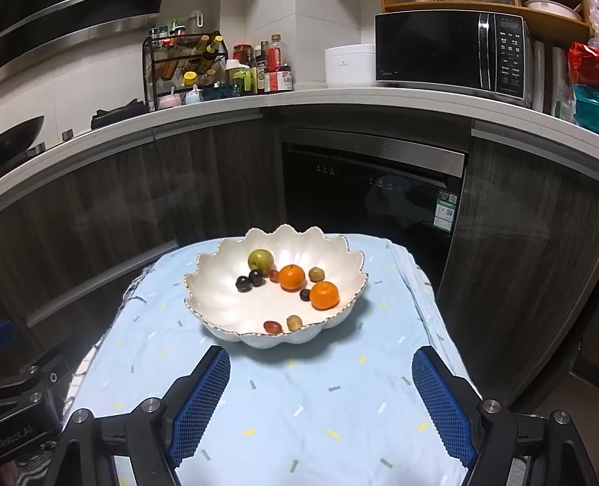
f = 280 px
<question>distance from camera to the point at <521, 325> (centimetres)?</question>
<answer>43.1 cm.</answer>
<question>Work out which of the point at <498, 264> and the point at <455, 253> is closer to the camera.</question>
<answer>The point at <498, 264>.</answer>
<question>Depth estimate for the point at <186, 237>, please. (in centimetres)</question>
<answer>81.6 cm.</answer>
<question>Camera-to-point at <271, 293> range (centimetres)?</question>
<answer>46.0 cm.</answer>
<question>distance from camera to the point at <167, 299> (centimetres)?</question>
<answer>46.3 cm.</answer>
